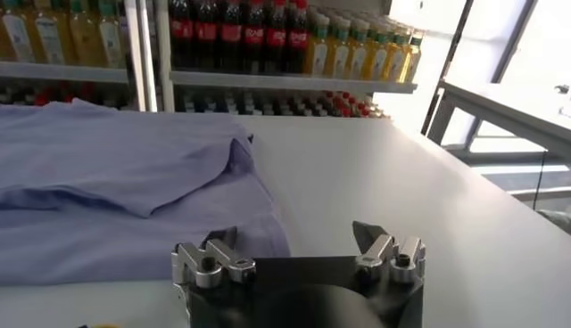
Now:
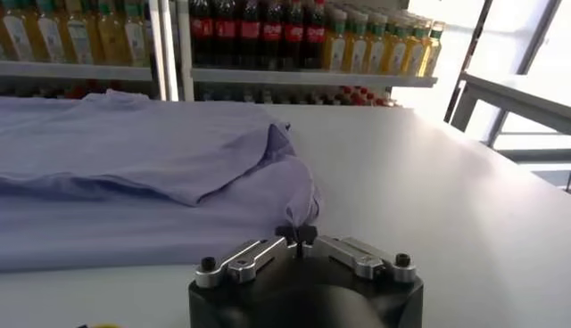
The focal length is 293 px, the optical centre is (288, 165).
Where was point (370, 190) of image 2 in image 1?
[346, 209]
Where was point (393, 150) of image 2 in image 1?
[370, 164]
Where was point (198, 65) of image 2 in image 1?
[177, 68]
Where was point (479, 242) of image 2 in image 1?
[451, 264]
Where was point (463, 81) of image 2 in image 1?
[442, 89]
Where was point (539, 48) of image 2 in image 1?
[512, 56]
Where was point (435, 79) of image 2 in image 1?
[415, 86]
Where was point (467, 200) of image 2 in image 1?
[441, 218]
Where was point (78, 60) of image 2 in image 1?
[47, 59]
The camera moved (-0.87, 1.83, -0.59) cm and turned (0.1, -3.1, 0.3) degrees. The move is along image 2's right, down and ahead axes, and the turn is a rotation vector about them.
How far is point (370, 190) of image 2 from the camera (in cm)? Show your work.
In image 1: (346, 209)
Lens distortion: small
Corrected for the turn = (346, 209) rotated by (-0.1, 3.1, -0.3) degrees = (363, 210)
Shift in y = 210 - 190 = 20 px
Pixels from centre = 210 - 165 = 45 px
Depth = (focal length * move down - pixels from centre * move ahead) / shift = (293 * 1.83 - 45 * (-0.59)) / 20 = (536.19 - (-26.55)) / 20 = 562.74 / 20 = 28.1 cm
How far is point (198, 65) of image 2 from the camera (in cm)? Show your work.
In image 1: (177, 68)
Lens distortion: small
Corrected for the turn = (177, 68) rotated by (-0.1, 3.1, -0.3) degrees = (194, 71)
Shift in y = 71 - 65 = 6 px, too small to triangulate
Estimated depth ≈ 91.8 cm
